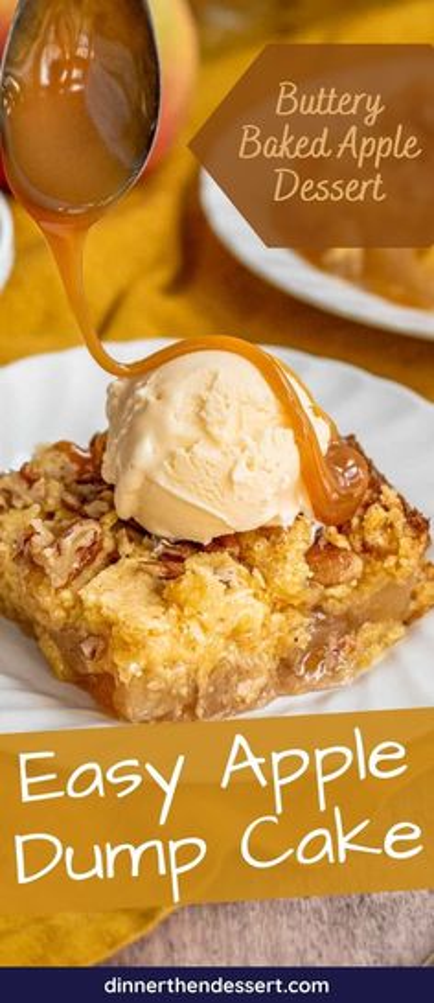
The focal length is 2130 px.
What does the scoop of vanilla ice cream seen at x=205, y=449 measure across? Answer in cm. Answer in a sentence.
Edge to edge, the scoop of vanilla ice cream seen at x=205, y=449 spans 4.8 centimetres.
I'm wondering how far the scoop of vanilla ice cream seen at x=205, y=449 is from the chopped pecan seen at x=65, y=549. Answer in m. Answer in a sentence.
As the crow flies, the chopped pecan seen at x=65, y=549 to the scoop of vanilla ice cream seen at x=205, y=449 is 0.041 metres.
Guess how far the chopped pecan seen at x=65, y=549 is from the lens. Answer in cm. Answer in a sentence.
The chopped pecan seen at x=65, y=549 has a depth from the camera of 51.2 centimetres.
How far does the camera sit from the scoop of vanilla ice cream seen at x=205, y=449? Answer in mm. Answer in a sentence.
The camera is separated from the scoop of vanilla ice cream seen at x=205, y=449 by 513 millimetres.
